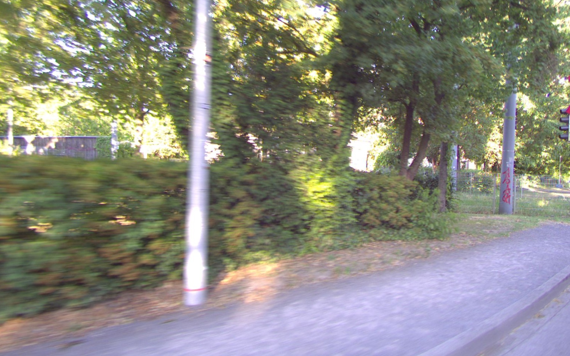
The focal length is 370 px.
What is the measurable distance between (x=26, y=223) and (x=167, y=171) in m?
1.21

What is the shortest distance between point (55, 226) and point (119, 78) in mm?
5910

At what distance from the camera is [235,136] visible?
490cm

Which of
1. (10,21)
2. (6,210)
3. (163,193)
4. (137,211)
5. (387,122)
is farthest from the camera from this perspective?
(387,122)

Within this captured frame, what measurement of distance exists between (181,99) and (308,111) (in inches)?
70.6

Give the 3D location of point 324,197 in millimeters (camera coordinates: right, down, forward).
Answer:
(581, 285, 5455)

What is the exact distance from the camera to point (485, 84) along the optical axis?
32.1 ft

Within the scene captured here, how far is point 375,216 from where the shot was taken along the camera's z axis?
637 cm

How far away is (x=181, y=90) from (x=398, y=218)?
4242 millimetres

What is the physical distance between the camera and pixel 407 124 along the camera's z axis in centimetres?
771

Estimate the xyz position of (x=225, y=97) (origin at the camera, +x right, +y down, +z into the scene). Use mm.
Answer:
(-767, -1011, 4848)

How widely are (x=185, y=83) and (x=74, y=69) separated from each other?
139 inches

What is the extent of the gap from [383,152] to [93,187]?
178 ft

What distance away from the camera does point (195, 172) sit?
3.64 m

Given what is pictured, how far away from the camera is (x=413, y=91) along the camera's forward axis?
650 centimetres

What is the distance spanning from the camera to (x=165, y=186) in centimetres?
377

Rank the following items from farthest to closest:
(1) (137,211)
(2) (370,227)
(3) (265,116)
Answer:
(2) (370,227)
(3) (265,116)
(1) (137,211)

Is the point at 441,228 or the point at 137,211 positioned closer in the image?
the point at 137,211

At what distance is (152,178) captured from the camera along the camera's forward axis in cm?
367

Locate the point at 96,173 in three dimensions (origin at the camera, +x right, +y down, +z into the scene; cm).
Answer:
(-163, -4, 329)

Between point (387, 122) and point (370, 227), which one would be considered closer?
point (370, 227)

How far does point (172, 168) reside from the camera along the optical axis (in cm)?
376
